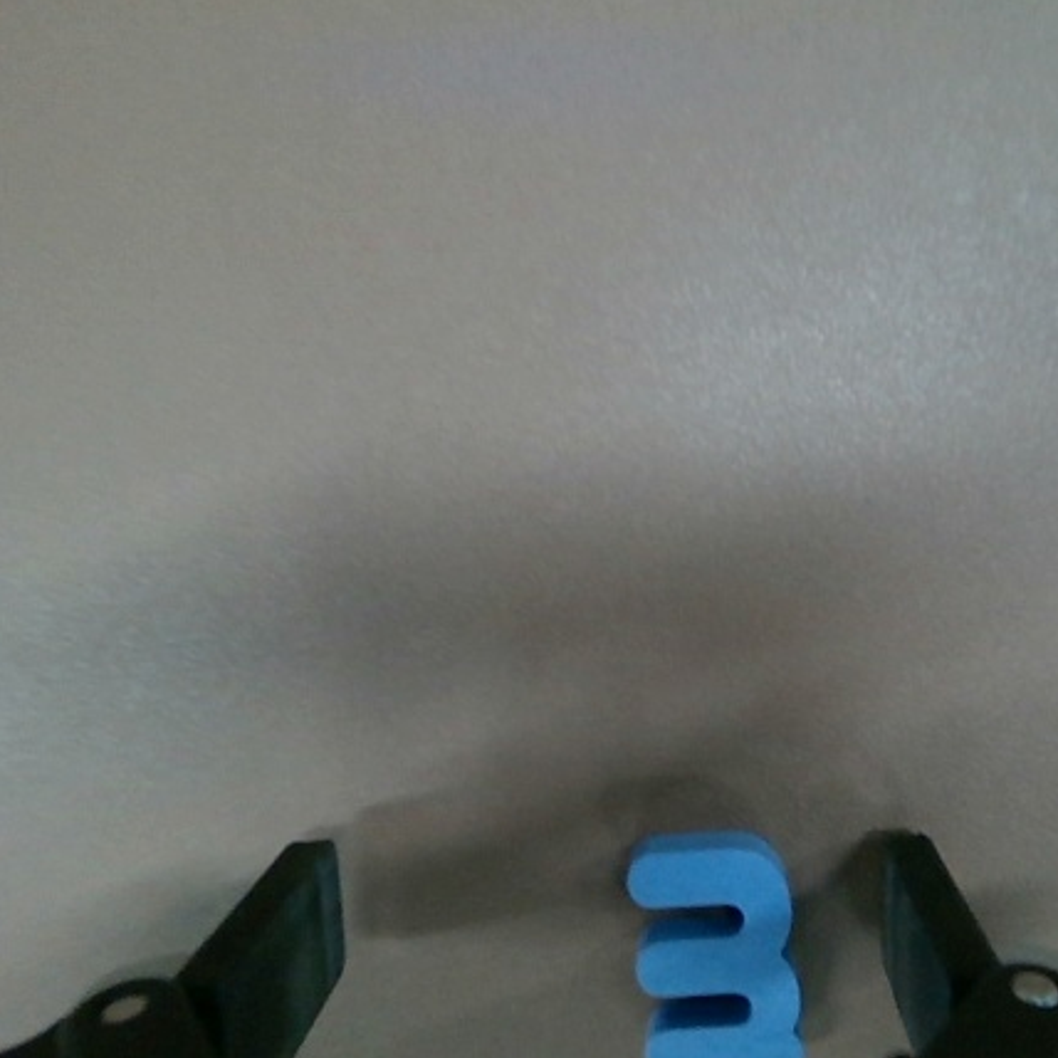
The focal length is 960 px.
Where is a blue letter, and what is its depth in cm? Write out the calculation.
Pixel: (718, 952)
Edges: (637, 967), (789, 951)
Apparent span = √((789 - 637)² + (967 - 951)²) = 153 px
Actual span ≈ 2.3 cm
Distance = focal length × actual span / apparent span = 960 × 2.3 / 153 = 14.4 cm
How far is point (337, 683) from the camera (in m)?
0.150
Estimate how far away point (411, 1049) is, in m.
0.152
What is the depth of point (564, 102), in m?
0.143
